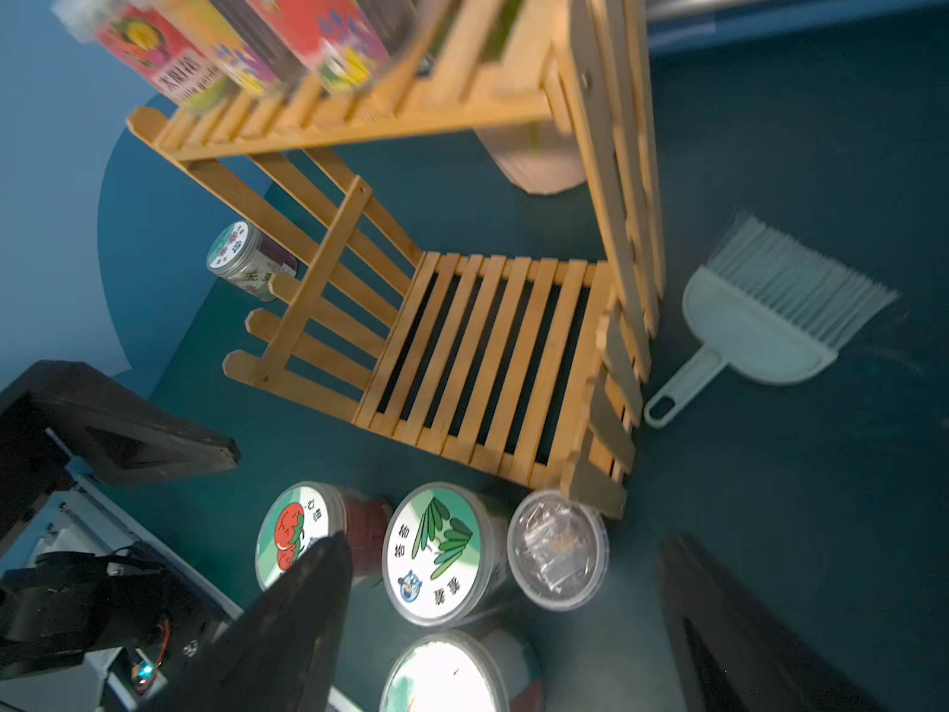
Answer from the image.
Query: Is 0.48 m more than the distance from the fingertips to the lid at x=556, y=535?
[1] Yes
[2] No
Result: 1
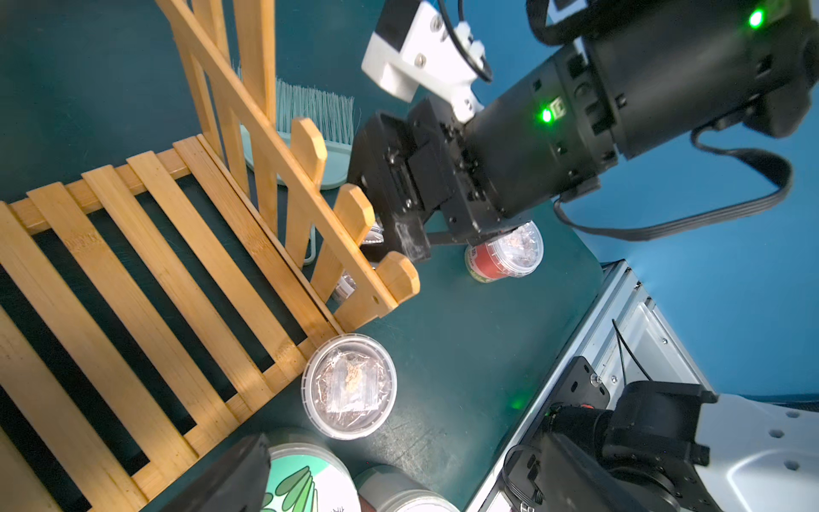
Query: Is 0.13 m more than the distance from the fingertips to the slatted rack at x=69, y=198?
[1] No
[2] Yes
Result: 1
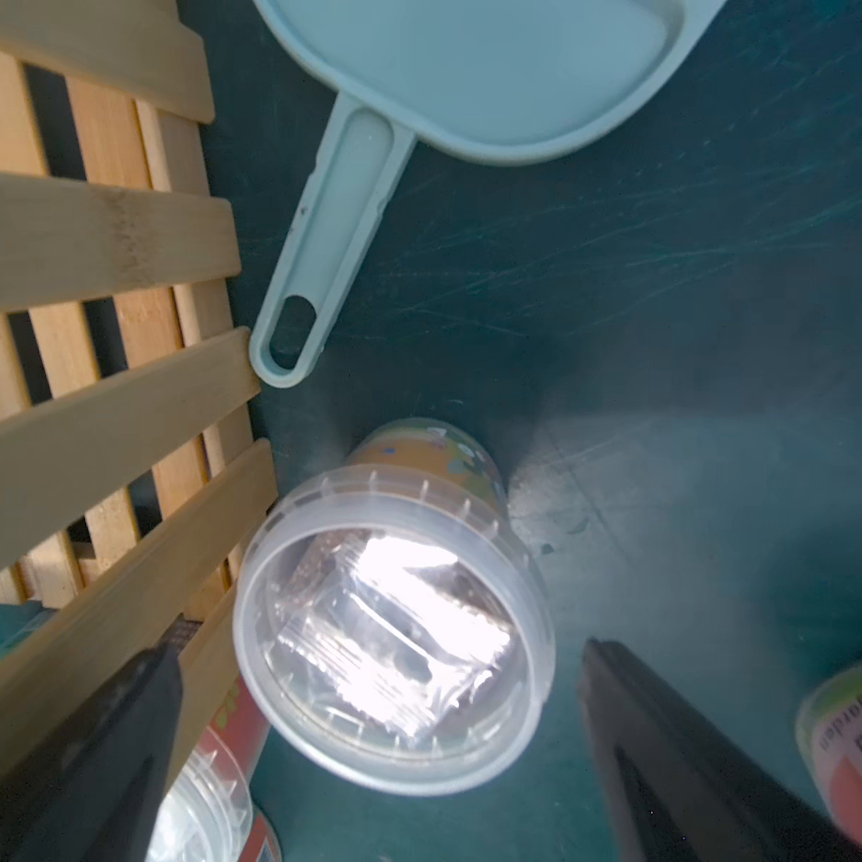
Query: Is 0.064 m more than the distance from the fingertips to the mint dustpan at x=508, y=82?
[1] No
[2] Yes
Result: 1
